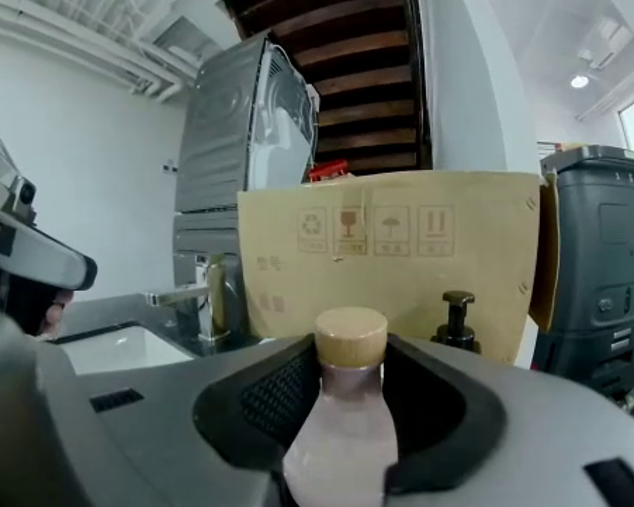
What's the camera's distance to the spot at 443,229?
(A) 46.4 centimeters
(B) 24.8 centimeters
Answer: B
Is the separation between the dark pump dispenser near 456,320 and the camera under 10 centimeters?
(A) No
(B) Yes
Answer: A
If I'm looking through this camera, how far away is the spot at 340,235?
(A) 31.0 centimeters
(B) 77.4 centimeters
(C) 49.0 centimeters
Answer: A
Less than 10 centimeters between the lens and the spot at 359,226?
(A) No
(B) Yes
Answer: A
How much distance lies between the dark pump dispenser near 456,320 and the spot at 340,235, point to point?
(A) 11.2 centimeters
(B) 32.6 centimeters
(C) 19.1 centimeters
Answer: C
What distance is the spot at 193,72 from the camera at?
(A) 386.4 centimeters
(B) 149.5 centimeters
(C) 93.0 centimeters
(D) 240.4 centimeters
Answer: B
